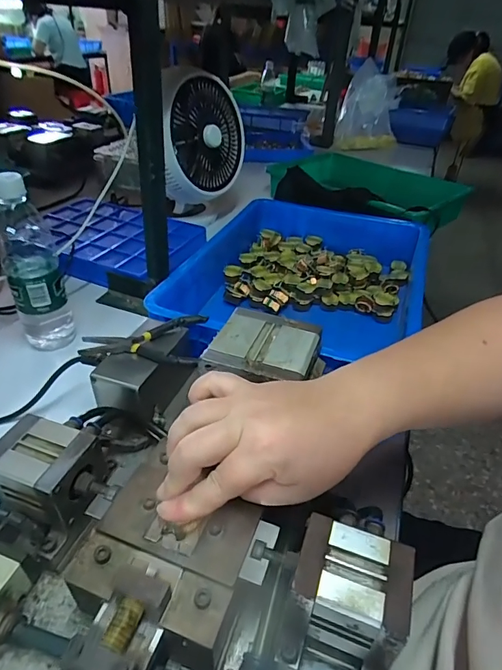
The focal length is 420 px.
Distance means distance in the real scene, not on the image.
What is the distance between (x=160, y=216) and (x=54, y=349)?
23.5 cm

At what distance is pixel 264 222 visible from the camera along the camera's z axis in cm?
81.6

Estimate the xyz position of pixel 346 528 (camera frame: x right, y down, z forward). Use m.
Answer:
(0.060, 0.122, 0.265)

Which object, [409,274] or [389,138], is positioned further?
[389,138]

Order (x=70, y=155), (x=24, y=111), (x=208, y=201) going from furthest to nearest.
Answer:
1. (x=24, y=111)
2. (x=70, y=155)
3. (x=208, y=201)

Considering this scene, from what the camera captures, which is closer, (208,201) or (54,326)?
(54,326)

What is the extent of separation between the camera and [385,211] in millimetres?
869

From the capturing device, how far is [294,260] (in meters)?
0.721

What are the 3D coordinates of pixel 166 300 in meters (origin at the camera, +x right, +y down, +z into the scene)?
(-0.110, -0.045, 0.547)

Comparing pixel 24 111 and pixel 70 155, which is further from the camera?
pixel 24 111

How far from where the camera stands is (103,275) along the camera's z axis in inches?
27.51

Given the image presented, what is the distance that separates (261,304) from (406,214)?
359mm

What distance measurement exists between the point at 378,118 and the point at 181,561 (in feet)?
5.191

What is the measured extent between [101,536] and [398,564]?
0.189 m

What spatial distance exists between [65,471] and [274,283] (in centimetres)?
43.7

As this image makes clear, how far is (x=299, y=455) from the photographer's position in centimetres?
25.7

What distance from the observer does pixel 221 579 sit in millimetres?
259

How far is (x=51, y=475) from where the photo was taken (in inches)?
11.42

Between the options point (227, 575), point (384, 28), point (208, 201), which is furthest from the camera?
point (384, 28)

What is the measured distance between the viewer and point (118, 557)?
270mm

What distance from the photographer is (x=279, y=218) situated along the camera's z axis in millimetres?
806

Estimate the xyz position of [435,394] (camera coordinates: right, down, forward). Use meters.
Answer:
(0.129, 0.042, 0.294)

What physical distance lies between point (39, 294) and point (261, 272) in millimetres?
326
